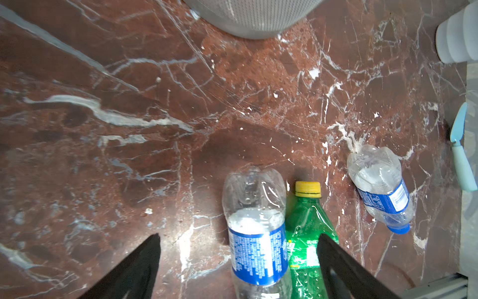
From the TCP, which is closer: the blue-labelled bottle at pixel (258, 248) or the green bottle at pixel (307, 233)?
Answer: The blue-labelled bottle
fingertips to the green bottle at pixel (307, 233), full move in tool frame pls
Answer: Right: 84 mm / down: 85 mm / forward: 73 mm
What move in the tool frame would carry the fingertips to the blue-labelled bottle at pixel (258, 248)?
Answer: Right: 18 mm / down: 47 mm / forward: 30 mm
